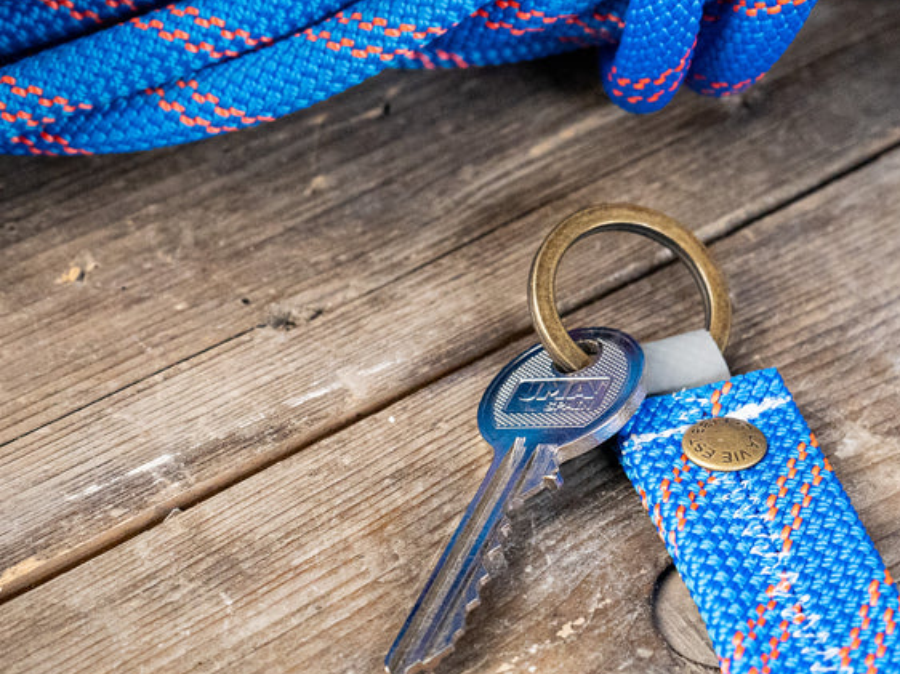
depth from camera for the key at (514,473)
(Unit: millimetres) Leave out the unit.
244
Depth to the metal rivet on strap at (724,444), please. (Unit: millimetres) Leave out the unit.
244
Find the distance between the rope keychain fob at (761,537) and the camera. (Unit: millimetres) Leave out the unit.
236
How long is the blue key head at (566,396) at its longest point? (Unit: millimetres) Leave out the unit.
25
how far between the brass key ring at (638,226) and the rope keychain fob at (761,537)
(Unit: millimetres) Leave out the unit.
51
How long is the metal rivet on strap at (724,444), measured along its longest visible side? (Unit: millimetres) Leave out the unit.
12
